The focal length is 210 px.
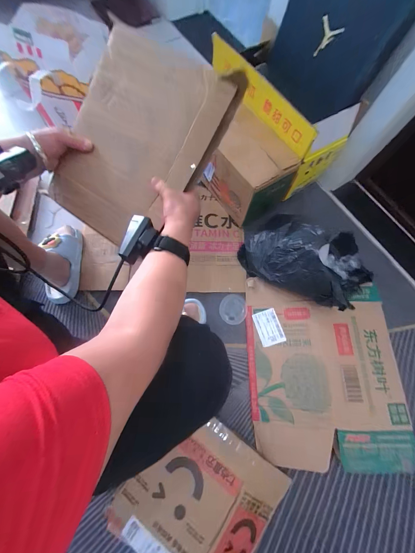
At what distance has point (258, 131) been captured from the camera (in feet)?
2.156

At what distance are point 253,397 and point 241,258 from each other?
1.357ft

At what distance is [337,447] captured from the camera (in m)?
0.515

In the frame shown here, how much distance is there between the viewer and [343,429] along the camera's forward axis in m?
0.513

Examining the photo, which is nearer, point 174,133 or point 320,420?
point 174,133

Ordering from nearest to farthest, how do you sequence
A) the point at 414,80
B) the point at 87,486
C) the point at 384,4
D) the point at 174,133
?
the point at 87,486 < the point at 174,133 < the point at 384,4 < the point at 414,80

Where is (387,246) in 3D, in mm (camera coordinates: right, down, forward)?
(728, -124, 846)

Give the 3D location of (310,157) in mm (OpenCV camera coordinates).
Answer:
(306, -353, 622)

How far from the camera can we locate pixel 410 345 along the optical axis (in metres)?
0.669

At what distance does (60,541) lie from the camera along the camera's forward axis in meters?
0.137

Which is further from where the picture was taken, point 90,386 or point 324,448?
point 324,448

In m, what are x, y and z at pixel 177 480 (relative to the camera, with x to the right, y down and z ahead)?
(-0.070, 0.470, 0.485)

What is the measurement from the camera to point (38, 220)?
728 millimetres

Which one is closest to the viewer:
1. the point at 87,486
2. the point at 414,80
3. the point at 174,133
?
the point at 87,486

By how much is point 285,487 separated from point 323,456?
12.9 cm

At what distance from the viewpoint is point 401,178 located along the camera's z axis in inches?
29.24

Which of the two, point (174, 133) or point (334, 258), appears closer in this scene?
point (174, 133)

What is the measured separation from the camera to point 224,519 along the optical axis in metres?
0.465

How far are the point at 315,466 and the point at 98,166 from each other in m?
0.818

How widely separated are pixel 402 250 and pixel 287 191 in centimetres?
53.6

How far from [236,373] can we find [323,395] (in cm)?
23.0

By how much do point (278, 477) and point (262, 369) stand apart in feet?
0.823

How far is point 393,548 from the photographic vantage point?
20.19 inches
